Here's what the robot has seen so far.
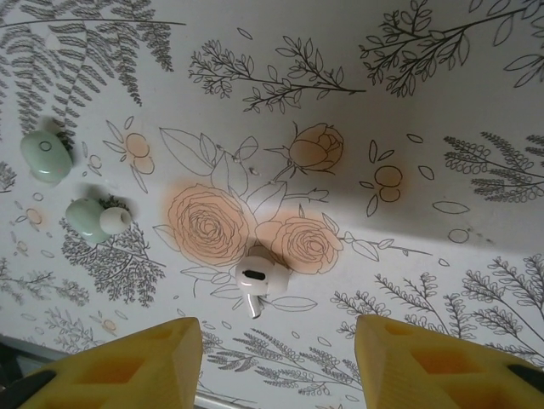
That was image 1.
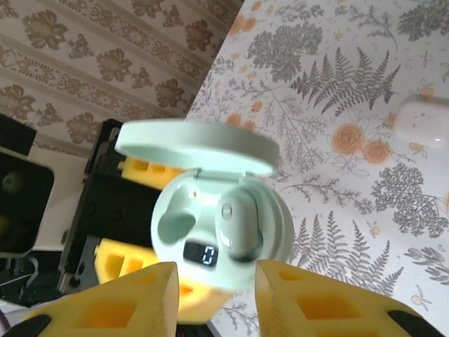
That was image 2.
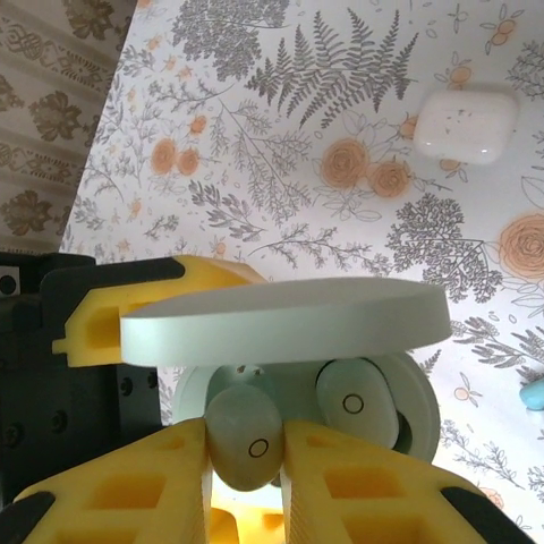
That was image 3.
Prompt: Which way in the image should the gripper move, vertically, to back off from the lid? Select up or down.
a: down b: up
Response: a

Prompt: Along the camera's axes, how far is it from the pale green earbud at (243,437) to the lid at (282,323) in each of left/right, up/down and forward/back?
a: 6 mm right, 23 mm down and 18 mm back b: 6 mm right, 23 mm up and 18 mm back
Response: b

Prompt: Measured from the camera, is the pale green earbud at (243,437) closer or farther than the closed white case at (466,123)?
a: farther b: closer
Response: b

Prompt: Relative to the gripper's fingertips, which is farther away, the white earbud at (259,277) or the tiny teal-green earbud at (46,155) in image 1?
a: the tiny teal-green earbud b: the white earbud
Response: a

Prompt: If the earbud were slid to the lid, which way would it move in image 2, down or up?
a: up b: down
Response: a

